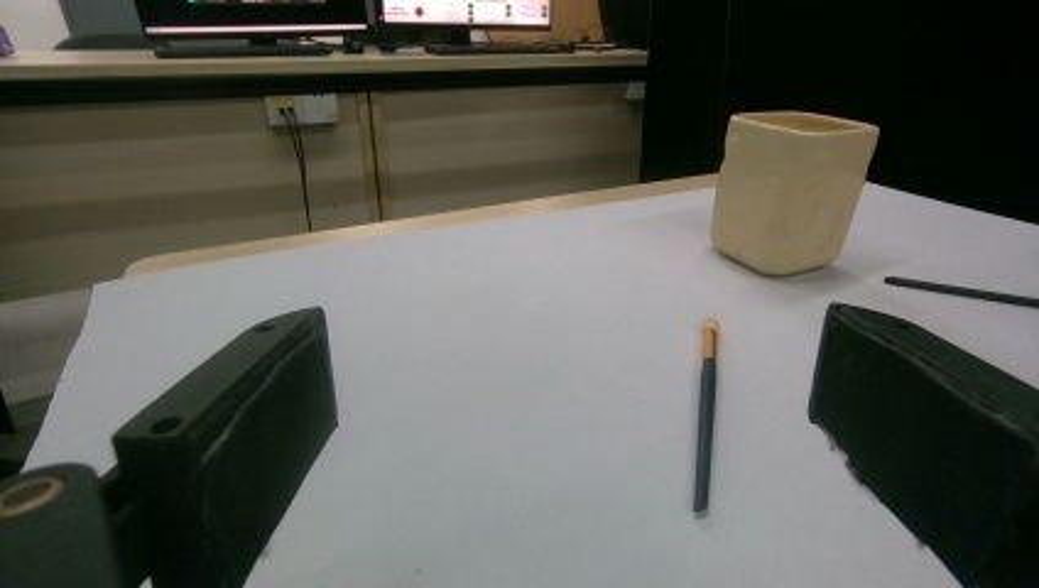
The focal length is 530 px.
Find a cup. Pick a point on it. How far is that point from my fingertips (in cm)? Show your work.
Where the fingertips would meet: at (565, 330), depth ≈ 11.4 cm
Cup: at (800, 153), depth ≈ 36.2 cm
Forward = object depth − fingertip depth = 36.2 − 11.4 = 24.8 cm
Right of the fingertips ≈ 18.2 cm
Down from the fingertips ≈ -10.5 cm
Straight-line distance = √(forward² + right² + down²) = √(24.8² + 18.2² + (-10.5)²) = 32.5 cm
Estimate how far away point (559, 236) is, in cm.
47.9
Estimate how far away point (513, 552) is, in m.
0.196
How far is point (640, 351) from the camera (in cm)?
31.6
